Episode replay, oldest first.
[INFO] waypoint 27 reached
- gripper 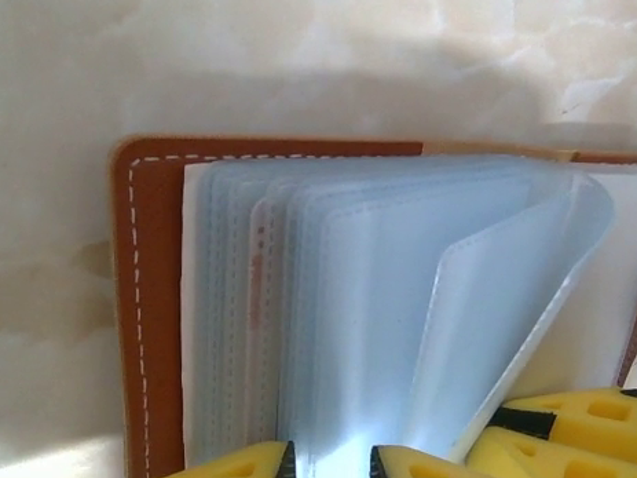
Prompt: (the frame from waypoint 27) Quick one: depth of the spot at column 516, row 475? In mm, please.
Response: 116 mm.

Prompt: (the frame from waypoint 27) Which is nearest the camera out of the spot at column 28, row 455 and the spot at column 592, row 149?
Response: The spot at column 28, row 455.

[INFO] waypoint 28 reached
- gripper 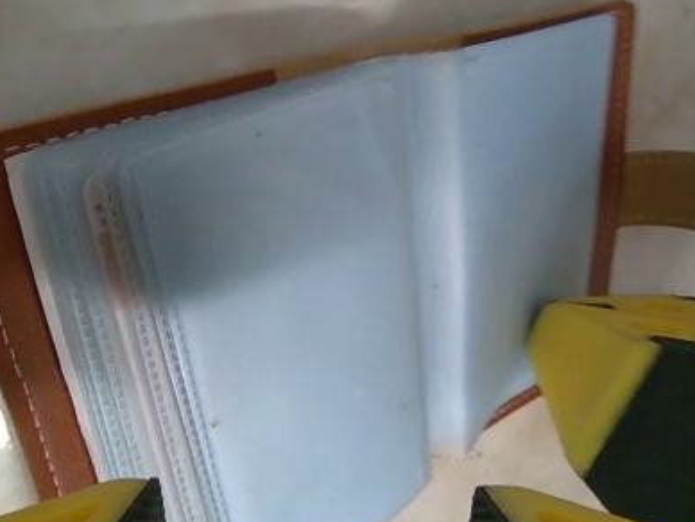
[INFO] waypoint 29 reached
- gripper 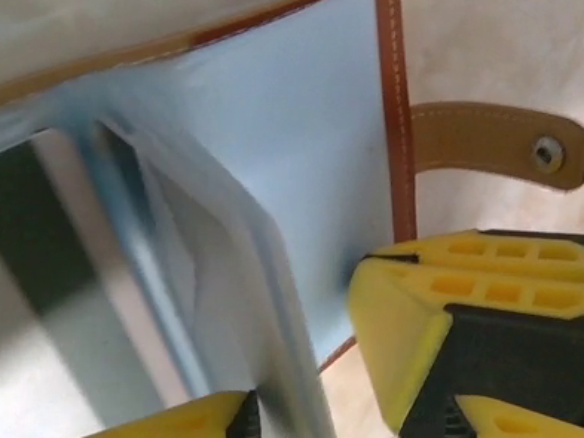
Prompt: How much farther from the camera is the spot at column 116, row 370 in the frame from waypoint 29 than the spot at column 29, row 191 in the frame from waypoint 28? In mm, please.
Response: 28 mm.

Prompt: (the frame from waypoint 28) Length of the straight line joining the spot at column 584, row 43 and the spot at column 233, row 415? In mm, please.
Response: 112 mm.

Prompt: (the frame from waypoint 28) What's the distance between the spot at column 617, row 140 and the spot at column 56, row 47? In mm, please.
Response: 139 mm.

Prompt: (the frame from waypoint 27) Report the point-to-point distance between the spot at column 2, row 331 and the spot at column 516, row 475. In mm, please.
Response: 106 mm.

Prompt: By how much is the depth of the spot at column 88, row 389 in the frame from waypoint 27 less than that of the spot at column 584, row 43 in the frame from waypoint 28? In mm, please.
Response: 67 mm.

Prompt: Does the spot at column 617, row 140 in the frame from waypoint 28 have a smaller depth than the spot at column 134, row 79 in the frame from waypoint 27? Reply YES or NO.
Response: NO.

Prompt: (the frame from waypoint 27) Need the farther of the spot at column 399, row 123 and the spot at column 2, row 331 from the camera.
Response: The spot at column 399, row 123.

